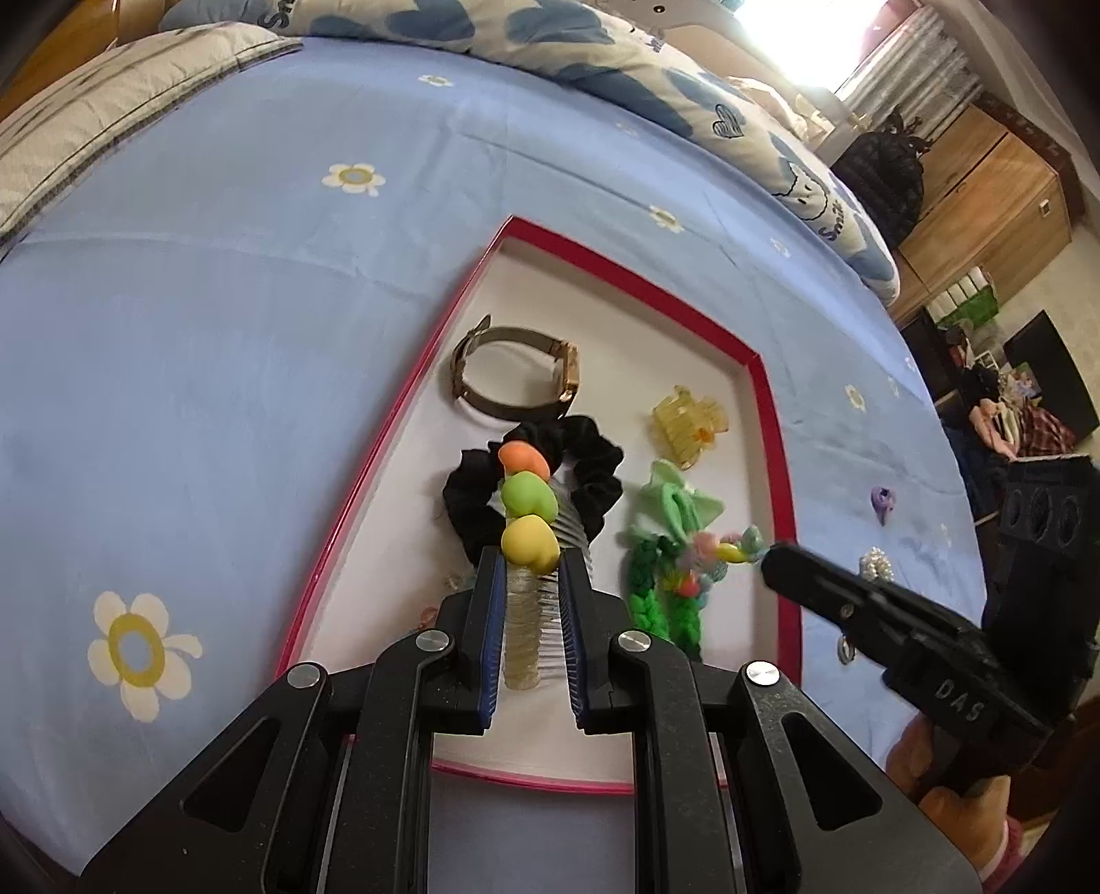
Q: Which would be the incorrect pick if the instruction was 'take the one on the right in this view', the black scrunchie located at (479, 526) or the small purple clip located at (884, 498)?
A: The black scrunchie.
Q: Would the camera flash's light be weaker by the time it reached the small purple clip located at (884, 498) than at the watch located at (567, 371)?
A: Yes.
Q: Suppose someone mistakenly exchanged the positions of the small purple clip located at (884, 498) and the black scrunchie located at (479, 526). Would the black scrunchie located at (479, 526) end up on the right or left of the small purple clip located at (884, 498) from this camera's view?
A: Right.
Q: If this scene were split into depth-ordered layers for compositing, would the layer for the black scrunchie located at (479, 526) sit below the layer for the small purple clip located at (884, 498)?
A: No.
